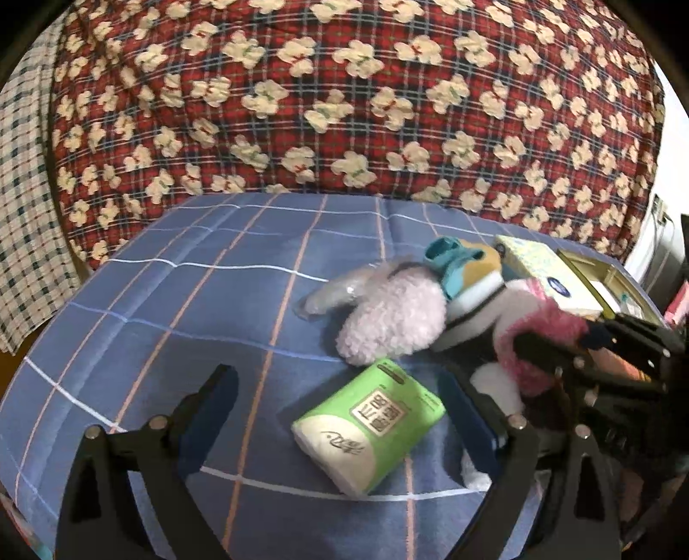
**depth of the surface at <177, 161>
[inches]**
About 17 inches.

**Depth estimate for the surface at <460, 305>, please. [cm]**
About 15 centimeters.

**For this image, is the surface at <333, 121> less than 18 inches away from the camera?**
Yes.

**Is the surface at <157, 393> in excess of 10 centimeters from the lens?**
Yes.

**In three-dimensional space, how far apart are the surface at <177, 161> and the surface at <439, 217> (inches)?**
About 21 inches.

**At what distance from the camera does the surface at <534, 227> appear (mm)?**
About 471 millimeters.

